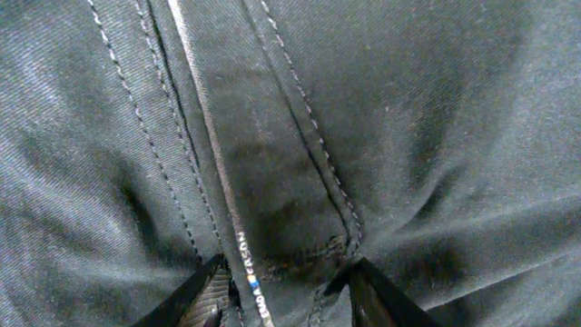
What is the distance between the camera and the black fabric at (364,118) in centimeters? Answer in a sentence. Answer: From where the picture was taken, the black fabric at (364,118) is about 9.8 cm away.
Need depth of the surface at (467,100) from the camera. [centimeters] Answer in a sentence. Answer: Along the camera's viewing axis, the surface at (467,100) is 10.4 cm out.
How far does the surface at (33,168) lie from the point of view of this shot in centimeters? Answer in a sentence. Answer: The camera is separated from the surface at (33,168) by 8.0 cm.
